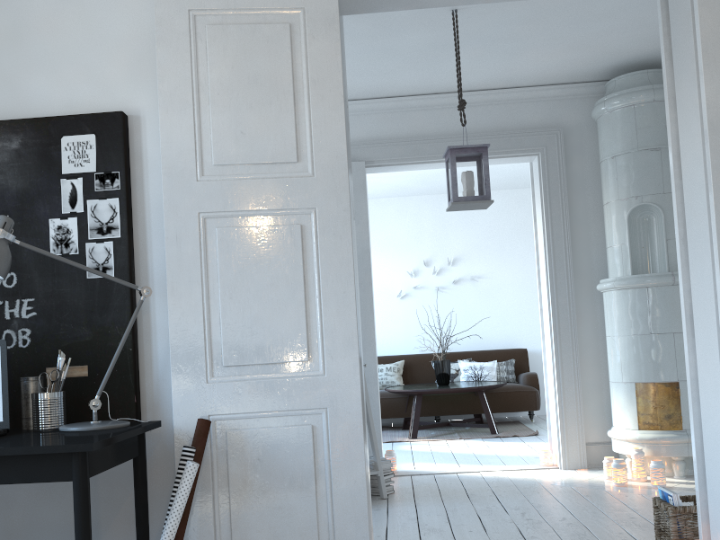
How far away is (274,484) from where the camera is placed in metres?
2.76

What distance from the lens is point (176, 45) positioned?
2880 millimetres

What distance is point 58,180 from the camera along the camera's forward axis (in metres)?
2.97

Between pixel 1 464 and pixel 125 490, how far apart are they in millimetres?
760

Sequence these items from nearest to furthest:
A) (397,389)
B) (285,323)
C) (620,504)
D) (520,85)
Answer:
1. (285,323)
2. (620,504)
3. (520,85)
4. (397,389)

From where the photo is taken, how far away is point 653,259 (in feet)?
17.9

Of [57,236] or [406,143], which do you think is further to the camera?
[406,143]

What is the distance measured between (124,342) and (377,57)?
3.07 meters

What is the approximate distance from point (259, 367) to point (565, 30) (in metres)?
3.21

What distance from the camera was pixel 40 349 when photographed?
9.54 ft

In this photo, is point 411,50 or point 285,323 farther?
point 411,50

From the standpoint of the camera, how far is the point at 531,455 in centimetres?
649

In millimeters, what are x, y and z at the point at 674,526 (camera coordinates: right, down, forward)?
(1264, 1033, 3193)

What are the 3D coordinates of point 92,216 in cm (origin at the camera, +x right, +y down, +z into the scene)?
(-100, -20, 295)

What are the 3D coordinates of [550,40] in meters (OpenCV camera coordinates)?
(1.19, -1.43, 5.08)

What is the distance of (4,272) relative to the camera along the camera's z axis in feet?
8.21

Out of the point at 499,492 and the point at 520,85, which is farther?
the point at 520,85

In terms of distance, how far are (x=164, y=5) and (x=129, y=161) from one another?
58 cm

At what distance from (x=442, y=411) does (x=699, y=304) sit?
598 centimetres

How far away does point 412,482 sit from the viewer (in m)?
5.66

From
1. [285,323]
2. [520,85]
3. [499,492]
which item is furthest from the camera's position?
[520,85]

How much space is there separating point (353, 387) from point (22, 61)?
1782 millimetres

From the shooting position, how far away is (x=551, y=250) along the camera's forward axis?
19.3 feet
